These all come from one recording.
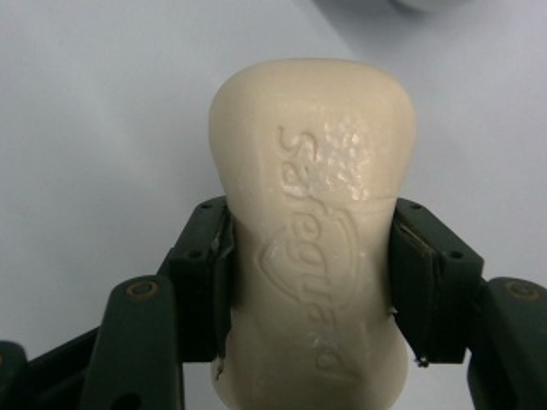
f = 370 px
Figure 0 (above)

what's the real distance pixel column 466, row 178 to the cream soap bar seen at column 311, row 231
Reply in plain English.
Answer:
Around 152 mm.
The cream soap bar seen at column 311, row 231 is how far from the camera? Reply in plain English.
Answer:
Depth: 75 mm.
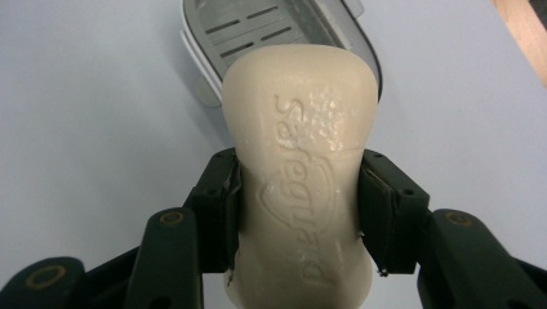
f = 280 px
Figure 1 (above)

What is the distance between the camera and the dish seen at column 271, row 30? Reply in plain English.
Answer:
Close to 165 mm.
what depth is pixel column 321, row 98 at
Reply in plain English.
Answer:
72 mm or so.
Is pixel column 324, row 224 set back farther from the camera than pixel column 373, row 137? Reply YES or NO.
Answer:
NO.
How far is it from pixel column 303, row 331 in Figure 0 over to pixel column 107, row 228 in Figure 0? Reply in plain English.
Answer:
They're about 130 mm apart.
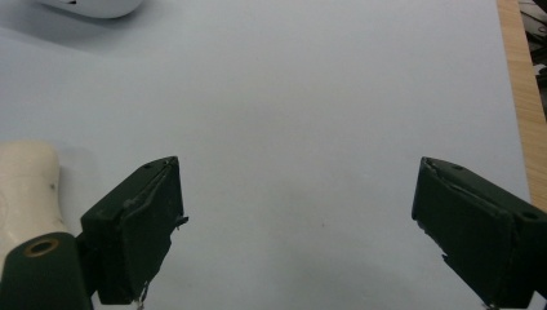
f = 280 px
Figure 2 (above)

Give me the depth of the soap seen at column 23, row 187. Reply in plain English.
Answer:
I'd estimate 126 mm.
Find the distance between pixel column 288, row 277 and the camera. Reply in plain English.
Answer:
140 mm, roughly.
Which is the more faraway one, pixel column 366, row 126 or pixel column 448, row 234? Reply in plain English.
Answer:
Pixel column 366, row 126 is more distant.
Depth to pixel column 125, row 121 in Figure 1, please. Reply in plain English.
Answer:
Roughly 192 mm from the viewpoint.
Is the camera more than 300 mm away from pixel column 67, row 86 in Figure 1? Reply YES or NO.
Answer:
NO.
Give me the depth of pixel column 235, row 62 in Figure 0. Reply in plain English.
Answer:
Maybe 183 mm.
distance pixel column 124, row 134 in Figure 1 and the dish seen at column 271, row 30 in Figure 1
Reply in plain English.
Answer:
roughly 120 mm
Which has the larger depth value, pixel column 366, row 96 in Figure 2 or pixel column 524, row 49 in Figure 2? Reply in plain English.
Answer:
Pixel column 524, row 49 in Figure 2 is deeper.
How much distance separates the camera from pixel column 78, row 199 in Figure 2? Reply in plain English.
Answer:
That's 155 mm.
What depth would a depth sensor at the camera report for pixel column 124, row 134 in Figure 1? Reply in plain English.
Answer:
191 mm.
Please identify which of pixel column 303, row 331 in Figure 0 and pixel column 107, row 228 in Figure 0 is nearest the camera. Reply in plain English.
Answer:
It looks like pixel column 303, row 331 in Figure 0 is nearer.
